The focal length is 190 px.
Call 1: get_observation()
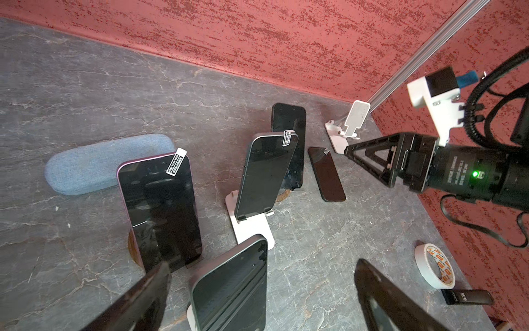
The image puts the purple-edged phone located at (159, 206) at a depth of 8 in.
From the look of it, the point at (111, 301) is 9 in from the camera.
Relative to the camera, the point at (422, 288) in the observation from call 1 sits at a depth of 17 in.
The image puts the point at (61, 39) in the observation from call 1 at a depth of 15 in.
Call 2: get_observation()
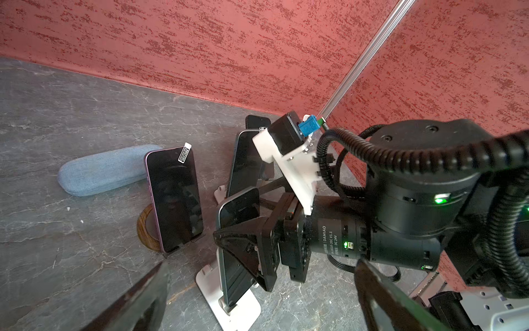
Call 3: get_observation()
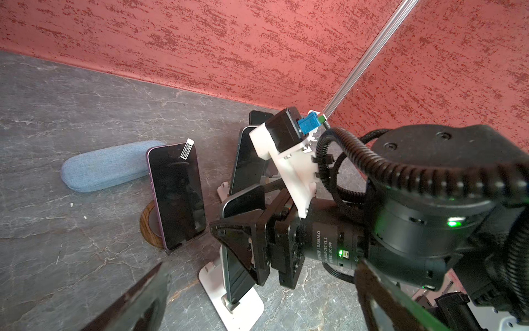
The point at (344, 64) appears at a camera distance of 32 in.
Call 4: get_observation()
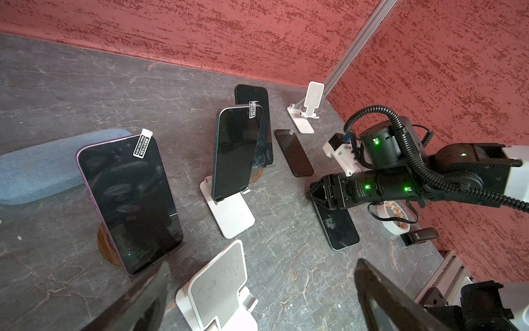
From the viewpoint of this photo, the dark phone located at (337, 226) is 17 in away.
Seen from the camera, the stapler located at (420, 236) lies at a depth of 20 in.
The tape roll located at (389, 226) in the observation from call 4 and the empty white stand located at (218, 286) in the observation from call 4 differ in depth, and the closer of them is the empty white stand.
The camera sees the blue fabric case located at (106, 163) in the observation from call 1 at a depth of 11 in.
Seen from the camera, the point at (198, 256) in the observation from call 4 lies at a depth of 11 in.
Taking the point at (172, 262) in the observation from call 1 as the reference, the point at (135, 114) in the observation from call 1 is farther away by 5 in.
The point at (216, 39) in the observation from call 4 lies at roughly 21 in from the camera.
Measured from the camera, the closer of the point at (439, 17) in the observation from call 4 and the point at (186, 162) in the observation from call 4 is the point at (186, 162) in the observation from call 4.
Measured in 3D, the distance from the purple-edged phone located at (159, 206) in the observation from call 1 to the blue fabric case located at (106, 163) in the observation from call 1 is 6 in.
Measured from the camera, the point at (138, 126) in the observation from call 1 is 14 in away.
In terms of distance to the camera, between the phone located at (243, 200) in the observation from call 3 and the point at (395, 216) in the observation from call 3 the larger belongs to the phone located at (243, 200) in the observation from call 3.
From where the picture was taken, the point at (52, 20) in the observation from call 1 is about 16 in away.
